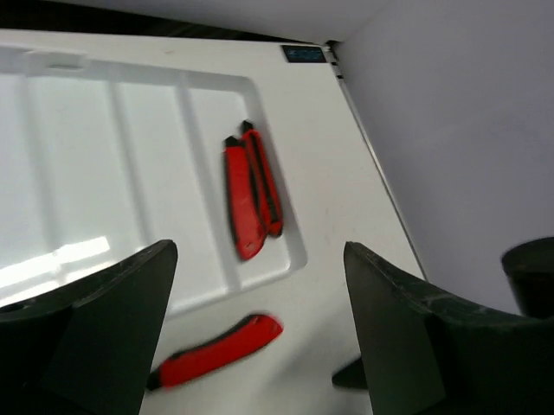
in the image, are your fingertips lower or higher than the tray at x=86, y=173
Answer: Lower
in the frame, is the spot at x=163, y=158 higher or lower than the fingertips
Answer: Higher
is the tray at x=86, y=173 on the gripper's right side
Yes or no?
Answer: No
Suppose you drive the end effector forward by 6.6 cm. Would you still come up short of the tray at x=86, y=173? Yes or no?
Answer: Yes
